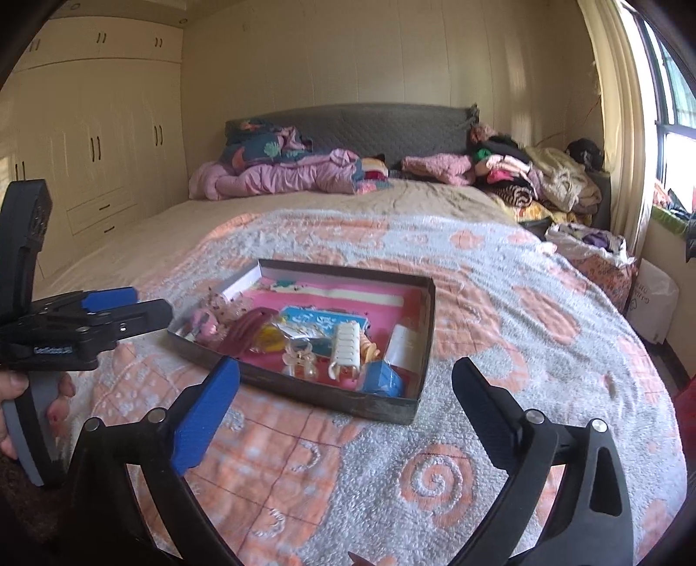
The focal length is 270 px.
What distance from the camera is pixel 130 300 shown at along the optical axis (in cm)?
18.8

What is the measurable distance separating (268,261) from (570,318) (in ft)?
1.712

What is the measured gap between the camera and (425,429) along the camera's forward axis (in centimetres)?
20.3

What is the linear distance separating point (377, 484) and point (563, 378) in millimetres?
244

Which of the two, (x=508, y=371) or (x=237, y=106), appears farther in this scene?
(x=237, y=106)

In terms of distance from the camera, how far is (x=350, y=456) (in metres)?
0.191

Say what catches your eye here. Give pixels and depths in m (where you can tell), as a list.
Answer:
- cream wardrobe doors (96, 143)
- small blue box (383, 378): 0.213 m

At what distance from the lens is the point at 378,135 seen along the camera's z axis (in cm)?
180.4

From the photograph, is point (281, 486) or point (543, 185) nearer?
point (281, 486)

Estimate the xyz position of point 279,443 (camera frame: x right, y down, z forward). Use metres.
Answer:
(-0.059, 0.139, 0.200)

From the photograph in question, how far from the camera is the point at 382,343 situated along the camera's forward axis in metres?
0.309

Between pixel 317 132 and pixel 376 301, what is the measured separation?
1.972 metres

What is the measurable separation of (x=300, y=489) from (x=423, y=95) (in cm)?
242.3

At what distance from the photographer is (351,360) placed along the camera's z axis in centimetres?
23.7

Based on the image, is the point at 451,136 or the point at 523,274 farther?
the point at 451,136

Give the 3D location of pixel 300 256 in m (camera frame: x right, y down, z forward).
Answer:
(-0.094, -0.062, 0.551)

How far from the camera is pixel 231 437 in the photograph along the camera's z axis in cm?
19.9

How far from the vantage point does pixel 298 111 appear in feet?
6.206
